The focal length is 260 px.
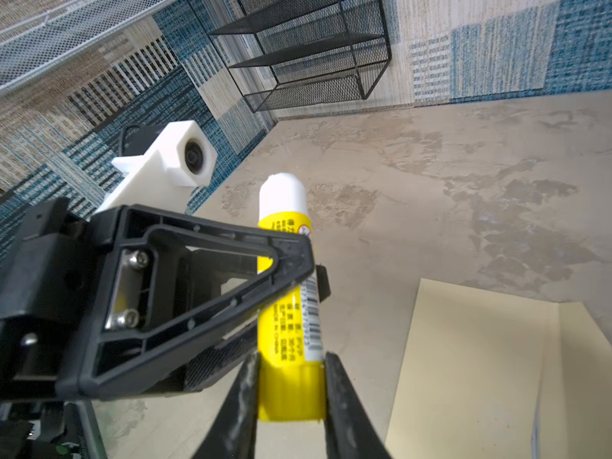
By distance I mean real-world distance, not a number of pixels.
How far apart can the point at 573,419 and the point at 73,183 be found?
0.758 meters

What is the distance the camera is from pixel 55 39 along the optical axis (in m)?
0.416

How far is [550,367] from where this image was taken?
217 millimetres

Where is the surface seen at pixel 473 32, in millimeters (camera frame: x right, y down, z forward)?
(269, -299, 430)

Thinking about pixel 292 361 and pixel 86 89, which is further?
pixel 86 89

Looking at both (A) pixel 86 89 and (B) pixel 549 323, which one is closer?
(B) pixel 549 323

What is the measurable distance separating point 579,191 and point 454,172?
0.407 ft

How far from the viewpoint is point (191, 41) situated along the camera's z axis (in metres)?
0.614

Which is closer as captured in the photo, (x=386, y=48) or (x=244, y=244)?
(x=244, y=244)

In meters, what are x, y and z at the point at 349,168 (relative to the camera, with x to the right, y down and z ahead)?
(0.079, -0.106, 0.485)

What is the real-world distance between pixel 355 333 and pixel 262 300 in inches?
9.01

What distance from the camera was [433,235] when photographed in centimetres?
33.1

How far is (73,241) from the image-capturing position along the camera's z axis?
89 millimetres

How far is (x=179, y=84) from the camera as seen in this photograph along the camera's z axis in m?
0.610

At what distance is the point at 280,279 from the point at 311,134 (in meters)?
0.588

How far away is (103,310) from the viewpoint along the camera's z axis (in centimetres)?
8.3

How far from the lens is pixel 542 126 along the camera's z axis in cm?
37.2
